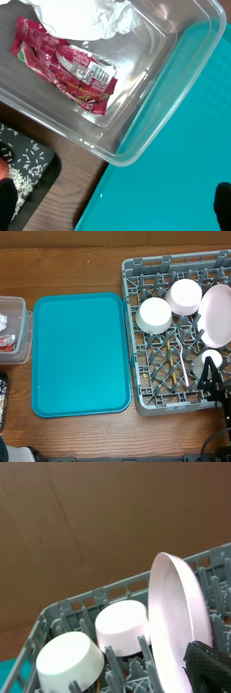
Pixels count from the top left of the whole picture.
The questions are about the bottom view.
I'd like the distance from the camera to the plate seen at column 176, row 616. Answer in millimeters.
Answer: 315 mm
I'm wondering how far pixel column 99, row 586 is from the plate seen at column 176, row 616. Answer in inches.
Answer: 13.9 in
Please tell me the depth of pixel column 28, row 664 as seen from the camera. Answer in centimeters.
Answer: 38.6 cm
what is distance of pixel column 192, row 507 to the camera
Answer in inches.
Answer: 22.1 in
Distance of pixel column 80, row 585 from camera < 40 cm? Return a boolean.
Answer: False
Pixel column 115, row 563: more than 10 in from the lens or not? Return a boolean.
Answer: True
